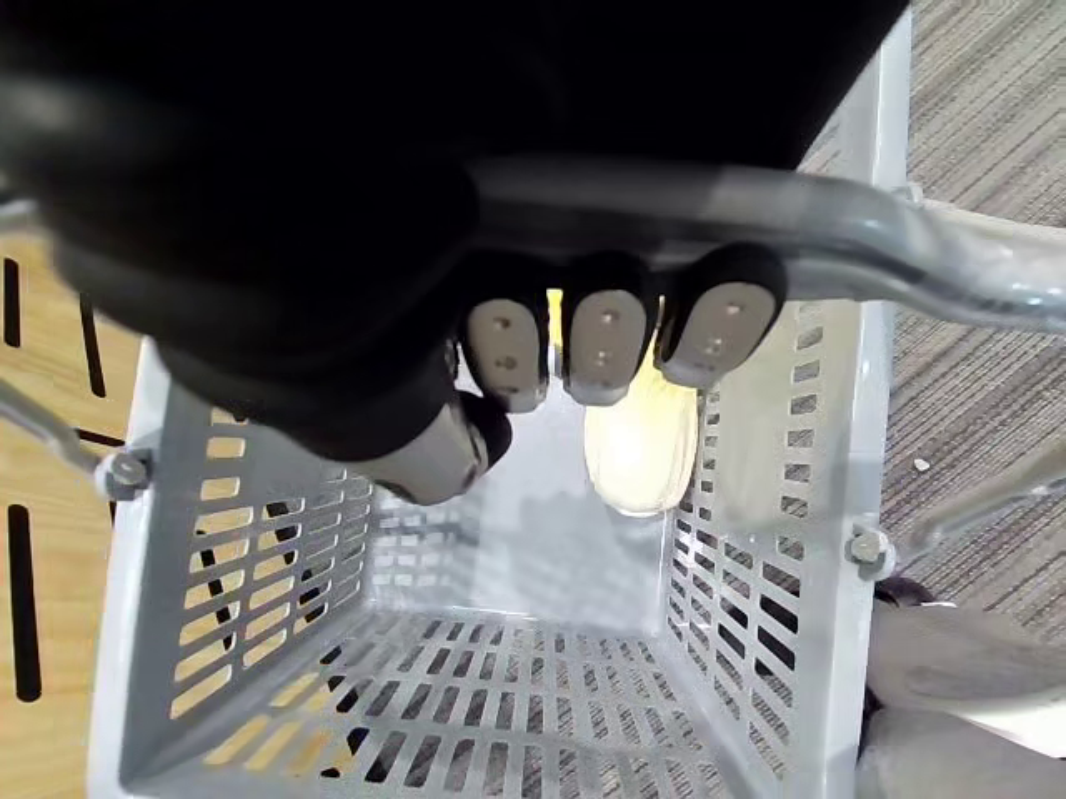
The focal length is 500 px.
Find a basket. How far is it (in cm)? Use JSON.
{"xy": [317, 636], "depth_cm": 28.4}
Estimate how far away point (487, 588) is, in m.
0.355
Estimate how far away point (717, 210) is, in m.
0.064
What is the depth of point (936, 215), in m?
0.067
